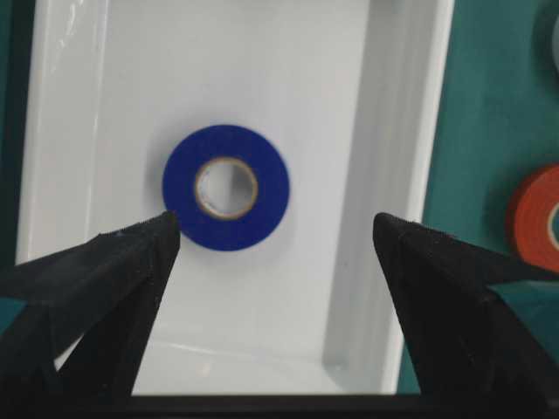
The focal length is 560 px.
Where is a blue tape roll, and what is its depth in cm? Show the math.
Position in the image: (218, 141)
Edges: (193, 133), (260, 240)
Span in pixels = √((260 - 193)² + (240 - 133)²) = 126 px
Real span ≈ 7.5 cm
Depth = focal length · real span / span in pixels = 560 · 7.5 / 126 = 33.3 cm
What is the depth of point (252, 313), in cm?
35.6
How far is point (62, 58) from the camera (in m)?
0.316
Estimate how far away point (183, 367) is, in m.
0.362
